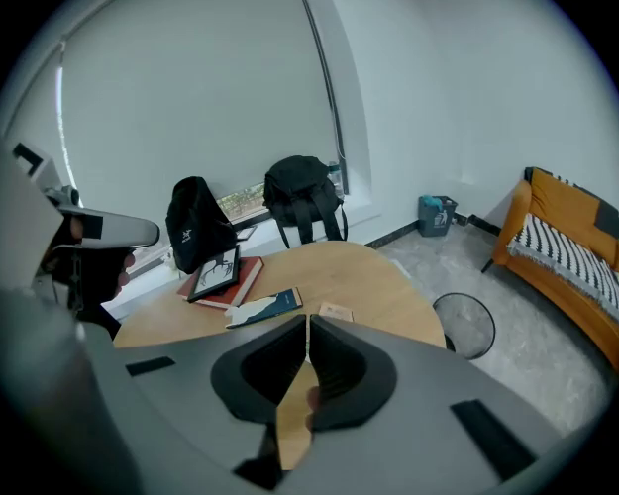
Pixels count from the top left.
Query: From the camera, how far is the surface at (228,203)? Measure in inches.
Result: 32.6
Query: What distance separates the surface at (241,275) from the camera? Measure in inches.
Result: 14.5
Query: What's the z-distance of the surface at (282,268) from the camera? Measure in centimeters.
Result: 41.1
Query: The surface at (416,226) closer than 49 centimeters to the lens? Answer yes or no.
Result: no
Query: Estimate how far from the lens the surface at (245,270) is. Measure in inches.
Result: 15.0
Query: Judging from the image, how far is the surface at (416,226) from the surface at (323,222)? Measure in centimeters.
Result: 90.1
